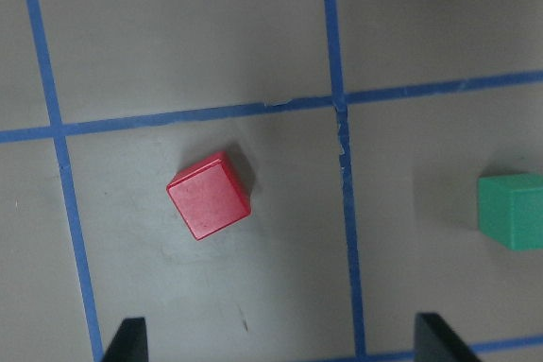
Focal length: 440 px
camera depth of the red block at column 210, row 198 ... 33.1 centimetres
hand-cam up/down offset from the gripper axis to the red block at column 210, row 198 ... up 1.5 centimetres
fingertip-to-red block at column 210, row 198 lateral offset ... left 3.9 centimetres
